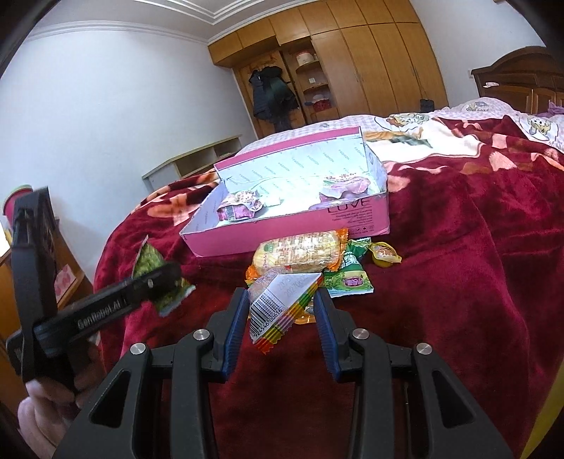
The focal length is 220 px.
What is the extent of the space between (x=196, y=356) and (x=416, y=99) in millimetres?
3182

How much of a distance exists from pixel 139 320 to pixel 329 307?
0.28 meters

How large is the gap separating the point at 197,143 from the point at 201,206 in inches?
85.33

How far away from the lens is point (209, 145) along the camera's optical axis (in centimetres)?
171.2

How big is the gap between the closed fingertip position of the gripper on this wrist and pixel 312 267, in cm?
7.8

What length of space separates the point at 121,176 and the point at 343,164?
5.465ft

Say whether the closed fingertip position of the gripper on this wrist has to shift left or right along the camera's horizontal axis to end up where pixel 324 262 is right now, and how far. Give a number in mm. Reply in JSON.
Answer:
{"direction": "right", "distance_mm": 37}

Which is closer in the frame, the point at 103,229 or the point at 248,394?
the point at 248,394

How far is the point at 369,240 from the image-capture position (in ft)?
0.68

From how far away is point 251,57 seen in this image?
2558 mm

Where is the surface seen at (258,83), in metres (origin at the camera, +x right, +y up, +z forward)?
(-0.370, 2.394, 2.744)

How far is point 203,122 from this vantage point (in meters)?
2.20

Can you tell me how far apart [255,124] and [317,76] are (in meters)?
1.34

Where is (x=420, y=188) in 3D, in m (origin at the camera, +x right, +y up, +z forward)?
(0.182, 0.066, 0.241)

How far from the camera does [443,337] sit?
11.1 cm

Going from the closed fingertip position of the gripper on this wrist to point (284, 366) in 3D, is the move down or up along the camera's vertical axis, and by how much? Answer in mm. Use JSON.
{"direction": "down", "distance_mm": 66}

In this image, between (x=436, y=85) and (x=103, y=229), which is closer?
(x=103, y=229)

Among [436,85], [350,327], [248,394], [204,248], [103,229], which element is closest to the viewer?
[350,327]

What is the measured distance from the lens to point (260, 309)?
115mm

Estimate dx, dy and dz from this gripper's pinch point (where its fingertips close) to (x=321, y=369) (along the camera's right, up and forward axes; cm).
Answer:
(2.8, -6.2, 1.0)

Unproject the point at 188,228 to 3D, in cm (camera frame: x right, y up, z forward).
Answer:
(-14.3, 1.3, 30.7)

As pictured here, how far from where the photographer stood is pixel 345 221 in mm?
218

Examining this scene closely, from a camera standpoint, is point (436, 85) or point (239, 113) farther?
point (239, 113)

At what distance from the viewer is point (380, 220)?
0.699 feet

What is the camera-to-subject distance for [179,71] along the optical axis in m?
1.80

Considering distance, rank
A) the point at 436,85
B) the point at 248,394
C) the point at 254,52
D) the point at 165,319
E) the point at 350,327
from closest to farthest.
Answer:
the point at 350,327, the point at 248,394, the point at 165,319, the point at 436,85, the point at 254,52

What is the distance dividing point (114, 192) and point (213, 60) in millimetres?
2636
